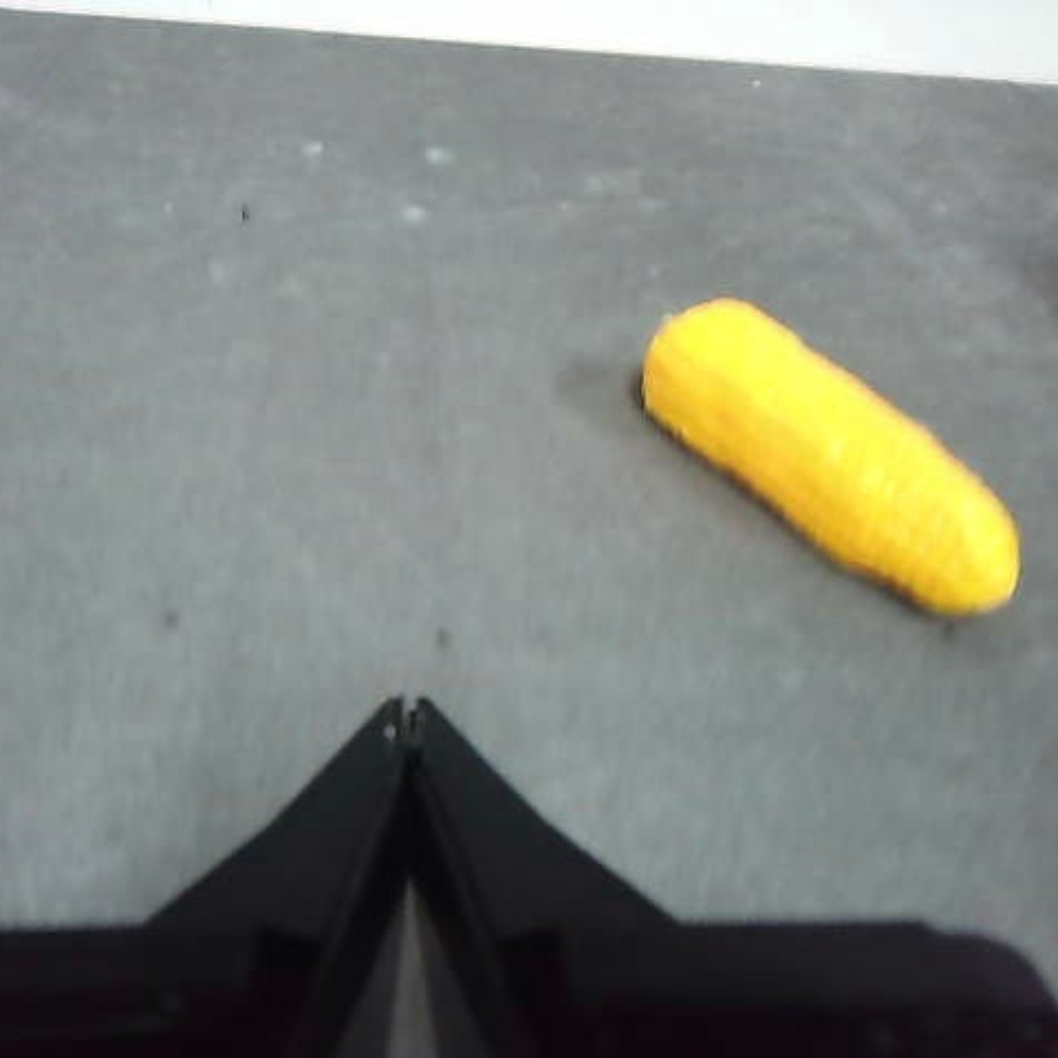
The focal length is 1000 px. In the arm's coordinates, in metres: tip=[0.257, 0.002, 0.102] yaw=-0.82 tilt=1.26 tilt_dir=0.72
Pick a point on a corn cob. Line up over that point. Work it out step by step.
Corn cob: at (832, 457)
Where the gripper would land: (365, 1052)
Offset right in the image ≈ 0.130 m
Offset up in the image ≈ 0.155 m
Image right, in the arm's axes = (cos(yaw), sin(yaw)) = (cos(-0.82), sin(-0.82)) = (0.682, -0.731)
Image up, in the arm's axes = (-sin(yaw), cos(yaw)) = (0.731, 0.682)
Move = offset right × image right + offset up × image up = 0.130 × (0.682, -0.731) + 0.155 × (0.731, 0.682) = (0.202, 0.011) m
Target = tip + move = (0.257, 0.002) + (0.202, 0.011) = (0.459, 0.013) m
Length of the move = √(0.202² + 0.011²) = 0.202 m
Lined up already (within 0.02 m)? 0.202 ≥ 0.02, so no
